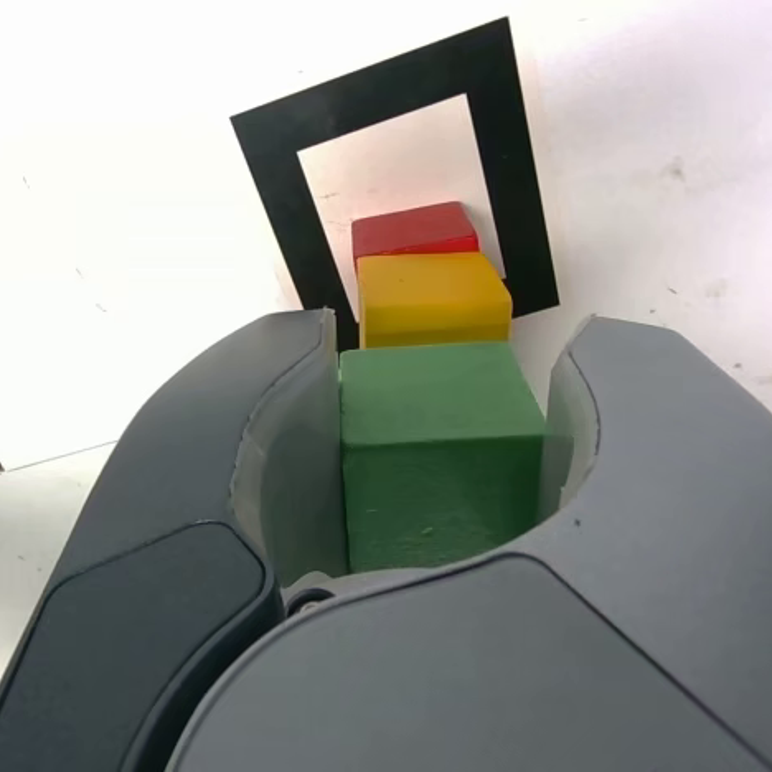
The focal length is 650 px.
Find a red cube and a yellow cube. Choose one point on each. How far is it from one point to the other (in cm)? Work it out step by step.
Red cube: at (414, 231), depth ≈ 21.7 cm
Yellow cube: at (431, 299), depth ≈ 17.2 cm
Offset in the image plane ≈ 2.8 cm
Depth offset = 21.7 - 17.2 = 4.5 cm
Total distance = sqrt(offset in the image plane^2 + depth offset^2) = sqrt(2.8^2 + 4.5^2) = 5.3 cm
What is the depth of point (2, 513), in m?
0.312
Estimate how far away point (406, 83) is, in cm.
21.7
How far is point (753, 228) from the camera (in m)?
0.240
